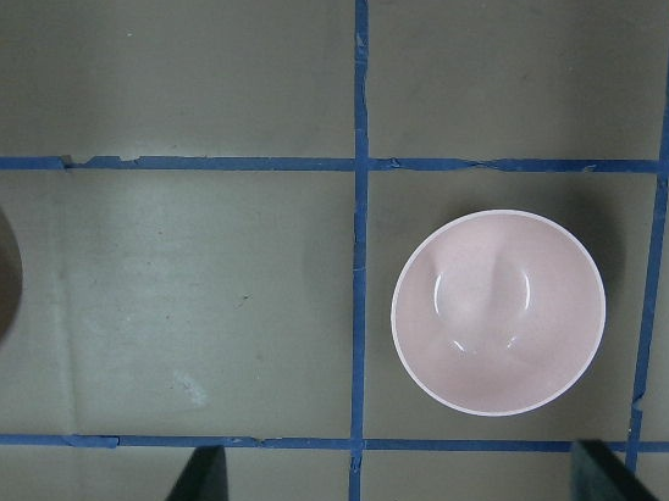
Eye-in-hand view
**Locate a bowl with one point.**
(499, 313)

